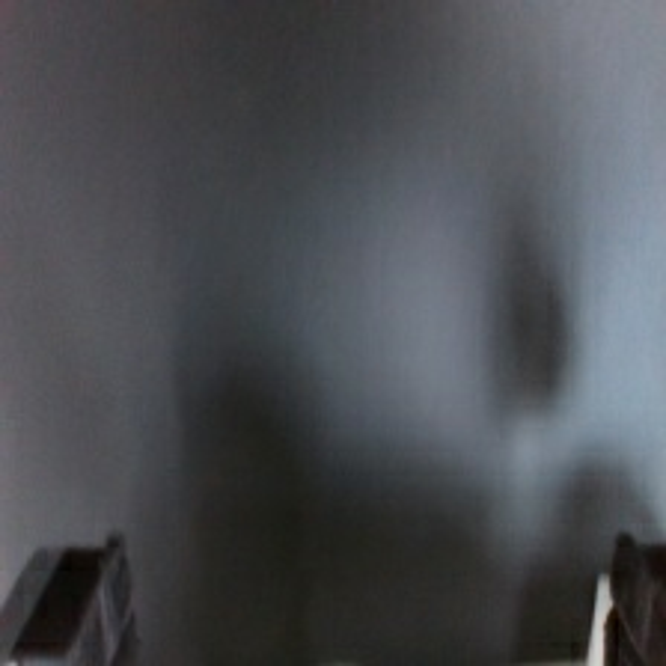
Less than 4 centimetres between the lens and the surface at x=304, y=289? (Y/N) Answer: N
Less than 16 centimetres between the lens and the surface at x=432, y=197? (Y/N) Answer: Y
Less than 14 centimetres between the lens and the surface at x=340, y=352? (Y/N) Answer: Y
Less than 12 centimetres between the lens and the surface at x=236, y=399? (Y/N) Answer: Y
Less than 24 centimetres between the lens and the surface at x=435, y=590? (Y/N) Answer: Y
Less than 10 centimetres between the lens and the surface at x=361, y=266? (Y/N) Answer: Y
